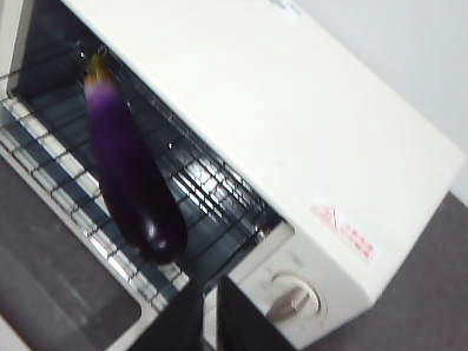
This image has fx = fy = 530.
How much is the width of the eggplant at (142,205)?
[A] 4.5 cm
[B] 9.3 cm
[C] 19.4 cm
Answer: A
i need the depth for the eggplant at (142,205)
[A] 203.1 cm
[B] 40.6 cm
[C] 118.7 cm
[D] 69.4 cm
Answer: B
